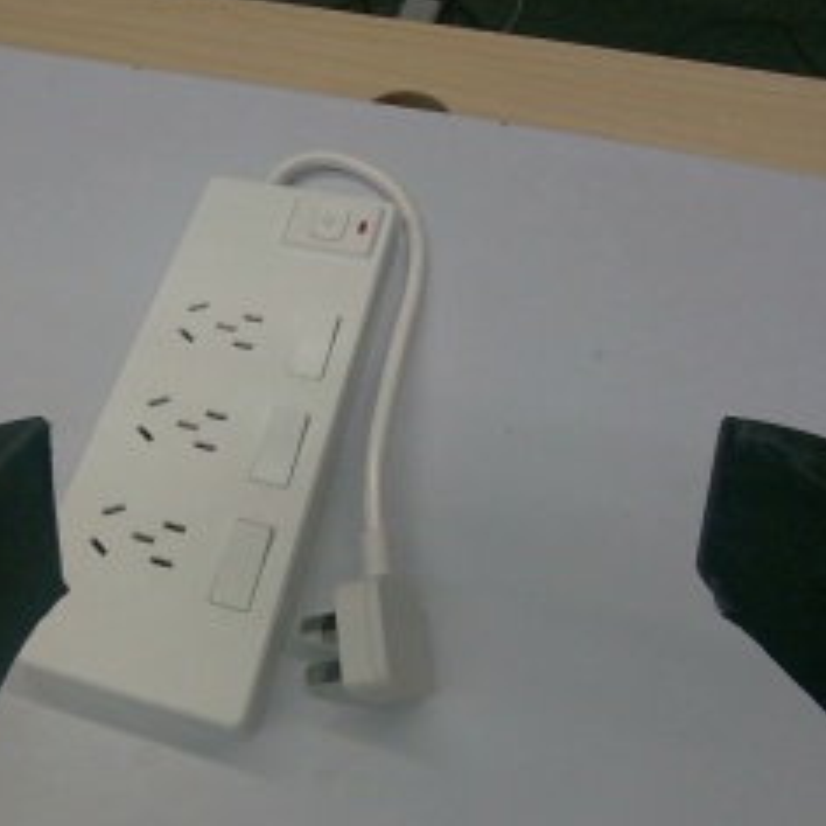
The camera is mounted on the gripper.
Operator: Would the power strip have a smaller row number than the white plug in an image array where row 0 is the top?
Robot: yes
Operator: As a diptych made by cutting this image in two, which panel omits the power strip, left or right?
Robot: right
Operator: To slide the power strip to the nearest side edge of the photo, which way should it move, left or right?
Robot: left
